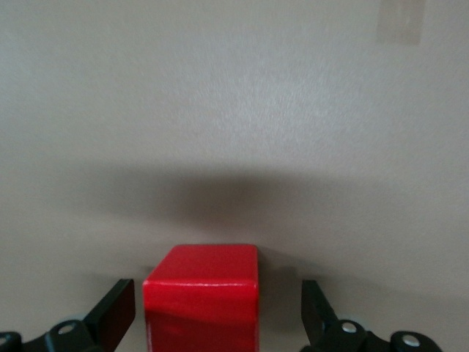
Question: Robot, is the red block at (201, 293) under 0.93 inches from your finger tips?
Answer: No.

